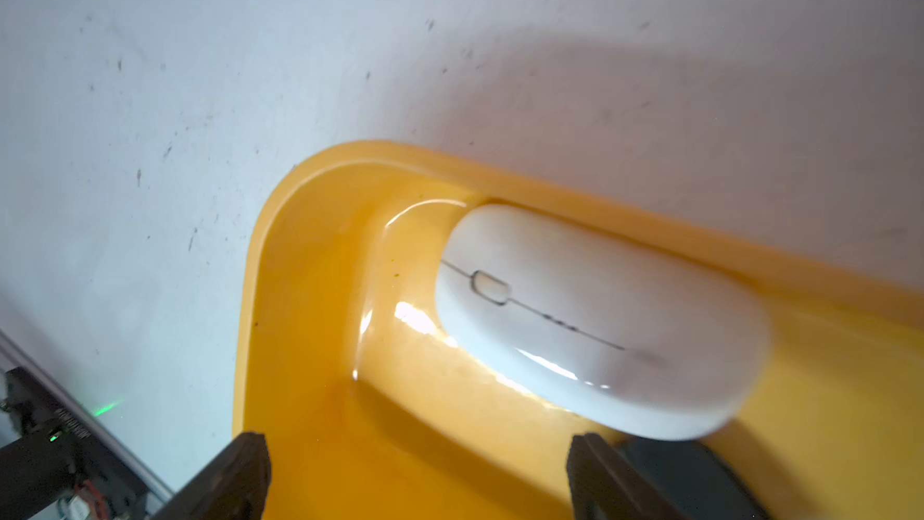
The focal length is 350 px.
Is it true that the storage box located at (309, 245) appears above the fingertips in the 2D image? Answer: Yes.
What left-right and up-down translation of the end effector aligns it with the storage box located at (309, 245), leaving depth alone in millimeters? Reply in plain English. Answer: The end effector points straight at the storage box located at (309, 245) after shifting 49 millimetres left and 29 millimetres up.
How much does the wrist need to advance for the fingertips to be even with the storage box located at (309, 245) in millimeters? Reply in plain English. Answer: Moving straight along its axis, the tool tip reaches the level of the storage box located at (309, 245) after 63 millimetres.
